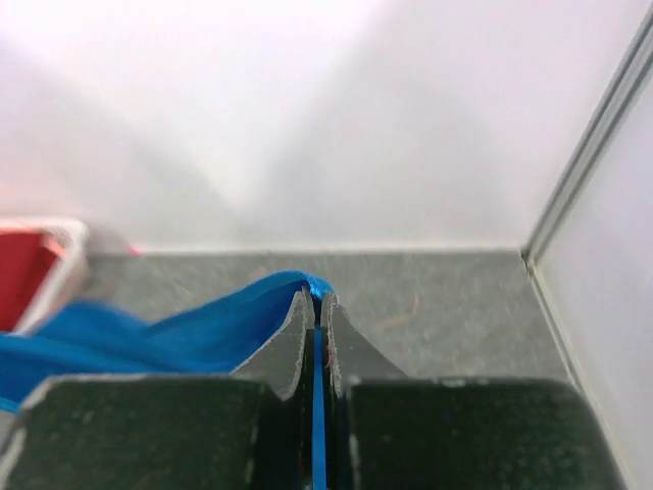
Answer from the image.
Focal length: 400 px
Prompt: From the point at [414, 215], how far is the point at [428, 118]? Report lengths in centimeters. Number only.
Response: 19.1

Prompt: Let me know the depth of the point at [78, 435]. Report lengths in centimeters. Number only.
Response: 3.1

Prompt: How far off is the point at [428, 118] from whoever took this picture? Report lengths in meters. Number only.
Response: 0.574

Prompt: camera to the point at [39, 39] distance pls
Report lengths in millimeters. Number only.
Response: 497

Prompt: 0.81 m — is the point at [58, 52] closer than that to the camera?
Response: yes

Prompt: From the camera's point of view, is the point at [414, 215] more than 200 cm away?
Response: no

